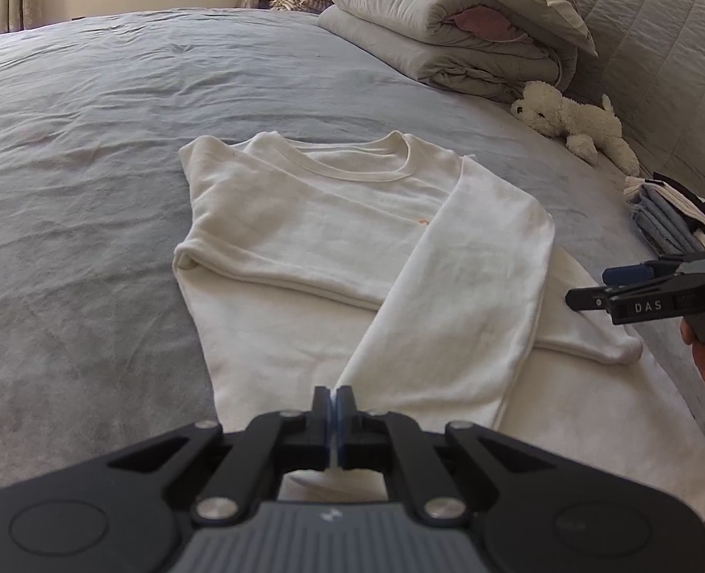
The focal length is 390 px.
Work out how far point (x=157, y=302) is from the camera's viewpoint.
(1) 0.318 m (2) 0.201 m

2

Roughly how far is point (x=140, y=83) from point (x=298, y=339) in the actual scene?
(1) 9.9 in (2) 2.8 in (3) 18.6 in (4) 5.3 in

3

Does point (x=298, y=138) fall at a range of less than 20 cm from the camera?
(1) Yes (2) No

2

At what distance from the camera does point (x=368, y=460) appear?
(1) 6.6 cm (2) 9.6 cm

2

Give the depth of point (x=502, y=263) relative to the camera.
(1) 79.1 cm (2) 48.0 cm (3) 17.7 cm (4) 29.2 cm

4

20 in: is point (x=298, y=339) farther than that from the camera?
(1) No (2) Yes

1

